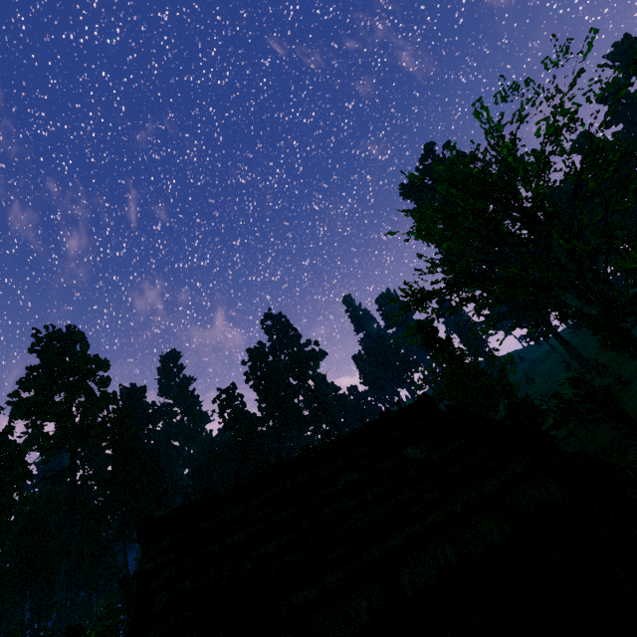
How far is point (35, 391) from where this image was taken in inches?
2089

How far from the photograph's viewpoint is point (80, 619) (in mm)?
66562

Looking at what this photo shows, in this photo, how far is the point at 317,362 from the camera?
77812mm

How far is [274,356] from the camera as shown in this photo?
7681 centimetres

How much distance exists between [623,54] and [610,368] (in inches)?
3121

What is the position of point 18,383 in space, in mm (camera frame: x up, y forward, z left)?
(-11239, 54906, 51732)

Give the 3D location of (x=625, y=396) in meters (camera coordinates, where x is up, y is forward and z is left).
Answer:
(-11.10, 45.25, -43.62)

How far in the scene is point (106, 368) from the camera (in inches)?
2435

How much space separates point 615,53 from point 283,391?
116m

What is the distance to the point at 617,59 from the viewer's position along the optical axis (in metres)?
78.2

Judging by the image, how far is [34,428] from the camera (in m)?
51.2

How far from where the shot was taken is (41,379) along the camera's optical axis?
53969 millimetres

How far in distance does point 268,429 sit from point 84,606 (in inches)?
2120

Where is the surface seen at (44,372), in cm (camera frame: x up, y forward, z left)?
(-929, 5456, 4697)

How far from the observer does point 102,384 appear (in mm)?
56938

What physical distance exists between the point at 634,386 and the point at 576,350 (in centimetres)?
1427
